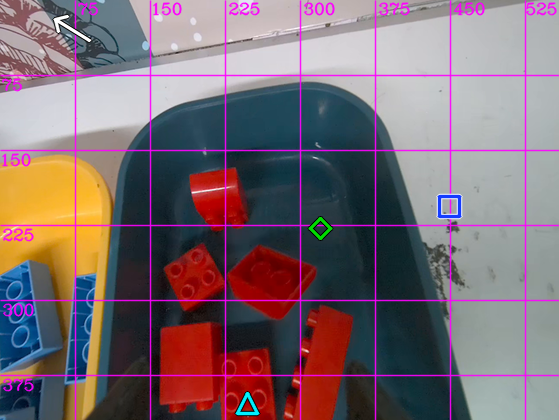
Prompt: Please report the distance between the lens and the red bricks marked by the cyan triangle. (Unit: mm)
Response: The red bricks marked by the cyan triangle appears at a camera distance of 168 mm.

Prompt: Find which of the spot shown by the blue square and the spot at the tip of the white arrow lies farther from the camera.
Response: Depth comparison of the spot shown by the blue square and the spot at the tip of the white arrow: the farther is the spot at the tip of the white arrow.

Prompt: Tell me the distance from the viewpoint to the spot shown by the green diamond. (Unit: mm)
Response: Looking through the camera, the spot shown by the green diamond is about 221 mm away.

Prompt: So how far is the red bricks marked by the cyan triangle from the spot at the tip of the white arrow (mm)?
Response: Taking depth into account, the red bricks marked by the cyan triangle and the spot at the tip of the white arrow are 372 mm apart.

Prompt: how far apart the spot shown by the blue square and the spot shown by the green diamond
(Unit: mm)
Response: A straight line from the spot shown by the blue square to the spot shown by the green diamond would be 94 mm long.

